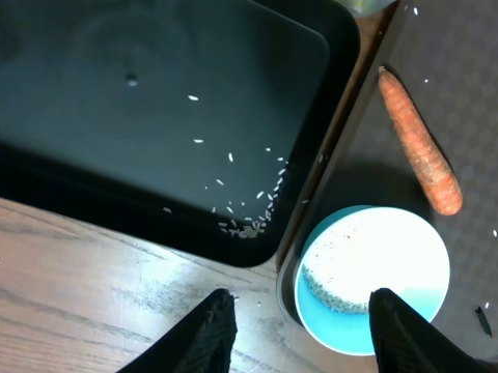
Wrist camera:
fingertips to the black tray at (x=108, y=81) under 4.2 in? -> no
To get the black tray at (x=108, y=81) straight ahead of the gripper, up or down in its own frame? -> up
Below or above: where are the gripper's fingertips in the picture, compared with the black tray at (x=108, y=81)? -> below
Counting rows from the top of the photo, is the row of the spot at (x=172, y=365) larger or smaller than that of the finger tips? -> larger
